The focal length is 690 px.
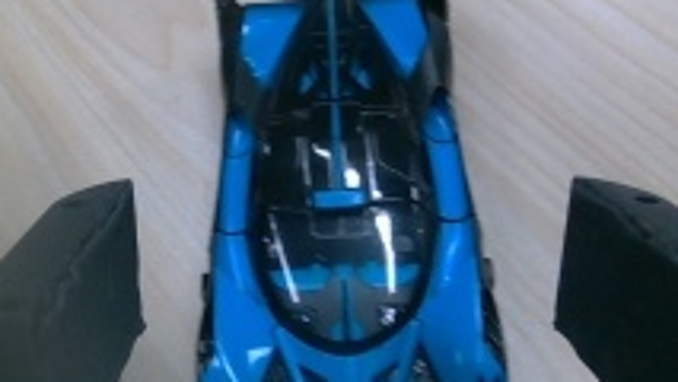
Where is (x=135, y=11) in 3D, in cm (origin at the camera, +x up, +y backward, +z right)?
(6.7, -25.1, -7.6)

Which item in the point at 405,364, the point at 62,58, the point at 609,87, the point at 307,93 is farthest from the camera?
the point at 62,58

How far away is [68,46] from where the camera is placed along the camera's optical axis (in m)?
0.242

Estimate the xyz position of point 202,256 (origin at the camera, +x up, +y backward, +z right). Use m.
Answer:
(-0.018, -0.190, -0.038)

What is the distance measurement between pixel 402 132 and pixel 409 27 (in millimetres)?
38

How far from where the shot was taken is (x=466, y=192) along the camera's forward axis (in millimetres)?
172

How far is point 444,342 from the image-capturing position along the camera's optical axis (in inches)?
5.88

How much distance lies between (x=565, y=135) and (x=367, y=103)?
0.065 meters

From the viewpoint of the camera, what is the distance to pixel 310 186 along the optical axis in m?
0.169

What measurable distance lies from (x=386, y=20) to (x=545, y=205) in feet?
0.223

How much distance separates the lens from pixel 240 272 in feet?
0.530

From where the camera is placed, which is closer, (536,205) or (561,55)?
(536,205)

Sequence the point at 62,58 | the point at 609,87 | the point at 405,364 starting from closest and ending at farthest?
the point at 405,364 < the point at 609,87 < the point at 62,58

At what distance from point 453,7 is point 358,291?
12.5cm

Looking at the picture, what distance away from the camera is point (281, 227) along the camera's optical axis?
0.165 metres

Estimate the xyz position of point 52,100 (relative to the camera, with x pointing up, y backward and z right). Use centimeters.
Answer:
(3.1, -22.7, -9.7)

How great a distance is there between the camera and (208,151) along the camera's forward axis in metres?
0.211

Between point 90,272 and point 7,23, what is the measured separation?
20.9cm

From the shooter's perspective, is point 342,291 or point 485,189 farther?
point 485,189

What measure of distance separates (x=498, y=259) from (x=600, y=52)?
0.084 meters

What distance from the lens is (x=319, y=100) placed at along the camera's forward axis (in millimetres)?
182

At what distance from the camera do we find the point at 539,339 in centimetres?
17.3

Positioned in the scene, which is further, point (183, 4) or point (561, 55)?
point (183, 4)
